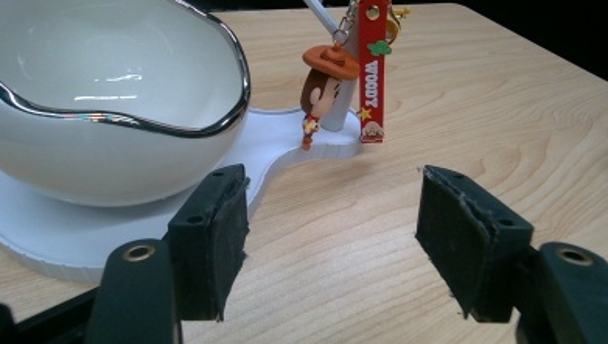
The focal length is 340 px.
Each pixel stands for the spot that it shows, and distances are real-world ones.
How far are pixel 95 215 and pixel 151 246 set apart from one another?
0.479ft

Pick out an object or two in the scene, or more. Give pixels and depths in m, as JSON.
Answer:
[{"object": "keychain", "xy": [372, 70], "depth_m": 0.221}, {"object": "bowl", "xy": [104, 86], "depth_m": 0.210}]

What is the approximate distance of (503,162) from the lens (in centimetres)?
29.8

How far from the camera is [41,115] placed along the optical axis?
0.12m

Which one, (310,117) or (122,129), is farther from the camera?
(310,117)

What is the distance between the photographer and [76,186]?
0.482 feet

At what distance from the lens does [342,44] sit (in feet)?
0.67

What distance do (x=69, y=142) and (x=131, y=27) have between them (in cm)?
11.5

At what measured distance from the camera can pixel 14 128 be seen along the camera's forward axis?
0.12 m

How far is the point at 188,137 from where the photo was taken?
0.15 meters

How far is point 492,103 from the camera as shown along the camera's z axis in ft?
1.22

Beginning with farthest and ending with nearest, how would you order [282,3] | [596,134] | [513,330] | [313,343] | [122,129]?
[282,3]
[596,134]
[513,330]
[313,343]
[122,129]

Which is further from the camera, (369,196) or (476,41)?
(476,41)

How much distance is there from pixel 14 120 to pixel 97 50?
10.1 centimetres

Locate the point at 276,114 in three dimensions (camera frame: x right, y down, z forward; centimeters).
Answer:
(-2.3, -4.7, 27.5)

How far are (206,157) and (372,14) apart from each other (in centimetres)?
12.7

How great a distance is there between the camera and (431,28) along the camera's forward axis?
50.8cm

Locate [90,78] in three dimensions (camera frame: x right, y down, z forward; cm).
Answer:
(-13.1, -5.7, 20.4)
